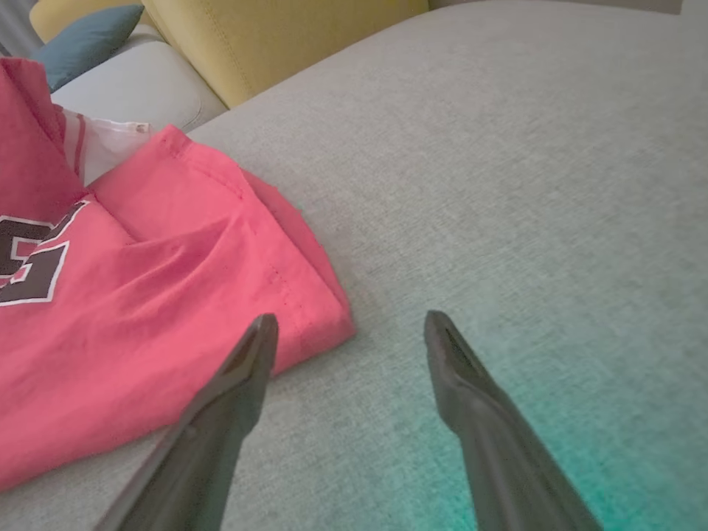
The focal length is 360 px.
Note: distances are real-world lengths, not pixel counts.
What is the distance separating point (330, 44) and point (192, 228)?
1.324ft

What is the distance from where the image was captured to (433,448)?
0.103 meters

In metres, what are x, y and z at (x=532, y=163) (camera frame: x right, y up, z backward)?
(0.079, 0.045, -0.166)

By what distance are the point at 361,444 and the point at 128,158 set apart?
0.263 metres

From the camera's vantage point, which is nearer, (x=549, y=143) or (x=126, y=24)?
(x=549, y=143)

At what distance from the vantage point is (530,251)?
13.7cm

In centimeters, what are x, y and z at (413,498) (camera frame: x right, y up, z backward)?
(1.7, -6.5, -9.6)

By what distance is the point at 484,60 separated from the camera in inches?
9.73

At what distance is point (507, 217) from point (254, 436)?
126 millimetres

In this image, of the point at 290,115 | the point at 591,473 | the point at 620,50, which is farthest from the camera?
the point at 290,115

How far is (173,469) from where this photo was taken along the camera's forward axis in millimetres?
60

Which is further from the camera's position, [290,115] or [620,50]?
[290,115]

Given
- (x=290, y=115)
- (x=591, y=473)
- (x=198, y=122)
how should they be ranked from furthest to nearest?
1. (x=198, y=122)
2. (x=290, y=115)
3. (x=591, y=473)

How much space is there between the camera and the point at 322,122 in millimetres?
253

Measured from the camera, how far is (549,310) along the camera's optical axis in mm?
121

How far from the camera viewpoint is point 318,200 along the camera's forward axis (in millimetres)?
190

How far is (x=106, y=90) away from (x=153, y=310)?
896 millimetres

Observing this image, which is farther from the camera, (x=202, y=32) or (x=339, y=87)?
(x=202, y=32)

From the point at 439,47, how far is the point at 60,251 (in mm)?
292

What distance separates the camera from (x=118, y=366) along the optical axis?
139mm

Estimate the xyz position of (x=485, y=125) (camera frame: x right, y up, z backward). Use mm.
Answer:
(68, 72, -195)

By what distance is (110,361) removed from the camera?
0.141 m
